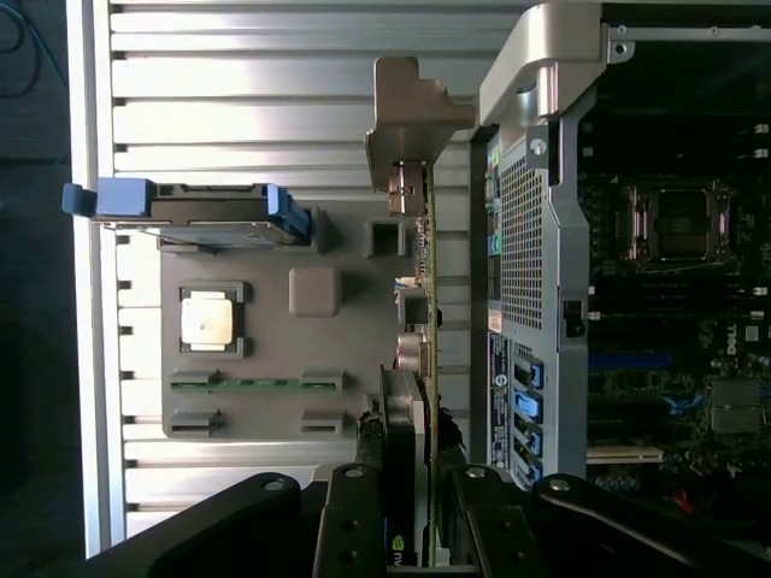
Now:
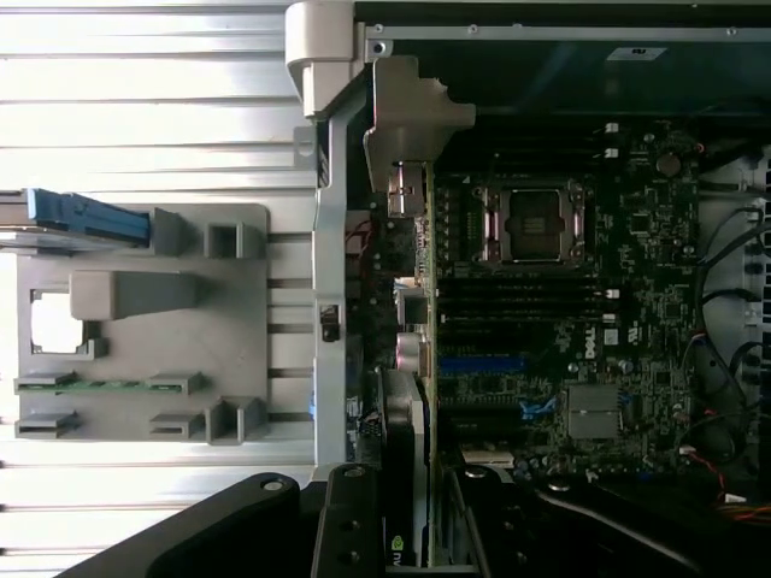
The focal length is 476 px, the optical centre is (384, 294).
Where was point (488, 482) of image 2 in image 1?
on the gripper
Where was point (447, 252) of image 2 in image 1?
[597, 250]
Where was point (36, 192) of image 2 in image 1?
[277, 187]
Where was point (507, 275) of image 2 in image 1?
[653, 273]
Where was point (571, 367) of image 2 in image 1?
[714, 363]
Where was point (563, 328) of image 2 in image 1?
[705, 324]
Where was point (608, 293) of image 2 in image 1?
[756, 290]
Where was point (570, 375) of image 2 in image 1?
[712, 370]
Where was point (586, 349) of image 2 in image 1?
[727, 346]
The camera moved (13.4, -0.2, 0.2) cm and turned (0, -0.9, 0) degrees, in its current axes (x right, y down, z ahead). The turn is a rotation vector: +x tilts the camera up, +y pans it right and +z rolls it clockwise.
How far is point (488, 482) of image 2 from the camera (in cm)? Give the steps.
Same point in image 1: it moves with the camera, so can't triangulate
Depth by eye: about 10.2 cm
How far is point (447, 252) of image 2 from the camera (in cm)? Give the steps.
Same point in image 1: (597, 250)
Lens distortion: small
Corrected for the turn = (597, 250) rotated by (0, 0.9, 0) degrees = (606, 250)
Parallax in x = 606 - 447 = 159 px
Pixels from centre = 606 - 384 = 222 px
Depth = (focal length * move right - pixels from centre * move ahead) / parallax = (476 * 13.4 - 222 * 0.2) / 159 = (6378.4 - 44.4) / 159 = 6334 / 159 = 39.8 cm
